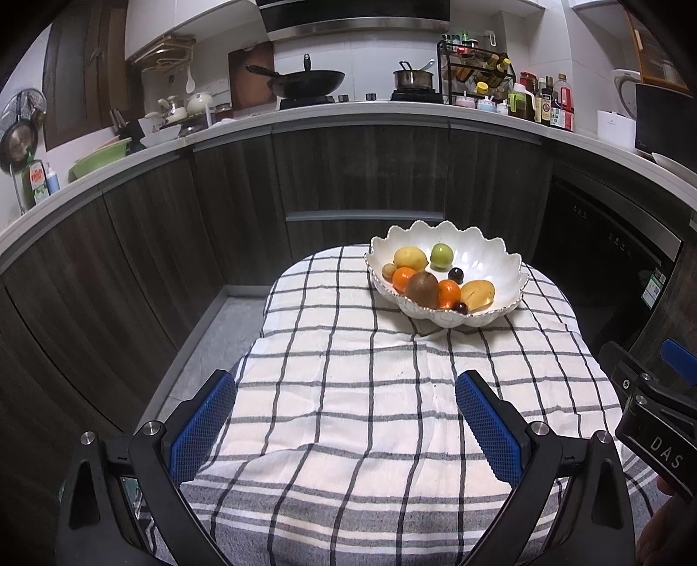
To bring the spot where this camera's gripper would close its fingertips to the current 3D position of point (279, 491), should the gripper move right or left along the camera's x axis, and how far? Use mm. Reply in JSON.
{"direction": "left", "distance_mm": 67}

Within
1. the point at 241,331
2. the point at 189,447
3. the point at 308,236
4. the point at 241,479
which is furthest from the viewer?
the point at 241,331

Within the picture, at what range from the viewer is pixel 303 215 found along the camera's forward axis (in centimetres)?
96.3

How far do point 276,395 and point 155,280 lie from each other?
2.445 feet

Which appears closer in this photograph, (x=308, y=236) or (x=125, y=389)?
(x=125, y=389)

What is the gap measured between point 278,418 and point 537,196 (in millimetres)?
1061

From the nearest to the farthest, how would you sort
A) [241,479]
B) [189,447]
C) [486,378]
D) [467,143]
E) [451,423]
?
[189,447] → [241,479] → [451,423] → [486,378] → [467,143]

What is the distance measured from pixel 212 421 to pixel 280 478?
208mm

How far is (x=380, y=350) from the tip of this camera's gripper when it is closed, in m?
0.236

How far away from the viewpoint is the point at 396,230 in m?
0.521

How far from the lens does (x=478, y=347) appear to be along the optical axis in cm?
35.4

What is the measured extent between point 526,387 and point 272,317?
0.407m

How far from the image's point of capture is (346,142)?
775 millimetres

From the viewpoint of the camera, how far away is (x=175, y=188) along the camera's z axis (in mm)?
802

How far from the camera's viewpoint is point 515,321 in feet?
1.269

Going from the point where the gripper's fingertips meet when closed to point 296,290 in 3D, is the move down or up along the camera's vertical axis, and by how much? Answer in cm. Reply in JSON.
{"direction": "up", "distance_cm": 4.5}

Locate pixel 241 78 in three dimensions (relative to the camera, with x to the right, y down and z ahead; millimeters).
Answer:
(-566, -1190, 1020)

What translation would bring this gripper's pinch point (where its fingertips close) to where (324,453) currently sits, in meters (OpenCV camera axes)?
(-0.022, 0.134, 0.121)

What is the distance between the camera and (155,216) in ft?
2.378

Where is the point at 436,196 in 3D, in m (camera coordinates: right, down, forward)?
(0.318, -0.347, 0.851)

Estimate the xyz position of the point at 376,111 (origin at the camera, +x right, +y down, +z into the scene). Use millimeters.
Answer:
(96, -568, 682)

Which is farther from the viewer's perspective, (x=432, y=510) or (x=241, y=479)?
(x=241, y=479)

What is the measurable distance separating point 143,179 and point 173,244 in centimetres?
28.1

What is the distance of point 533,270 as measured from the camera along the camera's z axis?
49.4 cm

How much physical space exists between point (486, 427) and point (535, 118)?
1309mm

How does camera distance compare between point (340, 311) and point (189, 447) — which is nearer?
point (189, 447)

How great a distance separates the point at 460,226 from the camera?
35.59 inches
